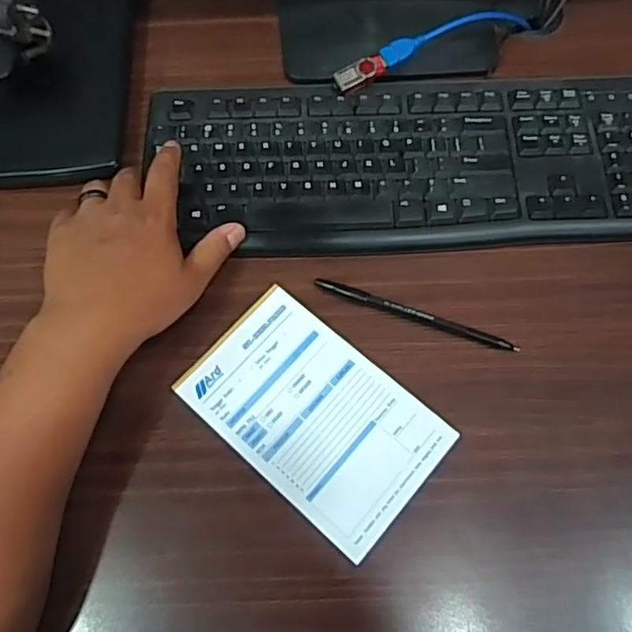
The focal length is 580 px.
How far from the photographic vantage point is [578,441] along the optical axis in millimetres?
393

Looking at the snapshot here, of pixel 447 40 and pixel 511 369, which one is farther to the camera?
pixel 447 40

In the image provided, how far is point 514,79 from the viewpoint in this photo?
0.492m

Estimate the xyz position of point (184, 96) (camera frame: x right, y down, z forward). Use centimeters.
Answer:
(-10.9, -18.3, 48.5)

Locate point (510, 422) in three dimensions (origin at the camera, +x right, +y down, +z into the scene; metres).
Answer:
(0.133, 0.073, 0.397)

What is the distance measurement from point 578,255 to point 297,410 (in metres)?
0.236

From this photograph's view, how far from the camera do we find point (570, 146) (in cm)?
45.8

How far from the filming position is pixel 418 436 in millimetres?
386

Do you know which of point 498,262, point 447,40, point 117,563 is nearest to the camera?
point 117,563

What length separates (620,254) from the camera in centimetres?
43.3

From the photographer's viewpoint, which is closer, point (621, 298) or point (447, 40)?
point (621, 298)

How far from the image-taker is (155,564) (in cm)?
38.1

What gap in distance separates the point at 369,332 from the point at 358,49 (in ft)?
0.865

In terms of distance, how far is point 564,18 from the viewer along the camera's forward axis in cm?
54.0

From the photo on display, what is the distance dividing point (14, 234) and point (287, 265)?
232mm

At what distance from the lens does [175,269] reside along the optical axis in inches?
15.04

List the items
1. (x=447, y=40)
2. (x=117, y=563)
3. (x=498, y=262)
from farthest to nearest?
(x=447, y=40) > (x=498, y=262) > (x=117, y=563)

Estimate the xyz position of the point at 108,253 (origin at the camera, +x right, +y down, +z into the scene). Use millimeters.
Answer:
(-130, -39, 363)

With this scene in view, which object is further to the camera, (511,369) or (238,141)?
(238,141)

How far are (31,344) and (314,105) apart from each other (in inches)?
11.33

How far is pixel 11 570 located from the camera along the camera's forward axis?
30.9 cm

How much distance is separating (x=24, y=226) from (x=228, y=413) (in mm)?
248

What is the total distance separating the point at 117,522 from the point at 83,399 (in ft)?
0.315
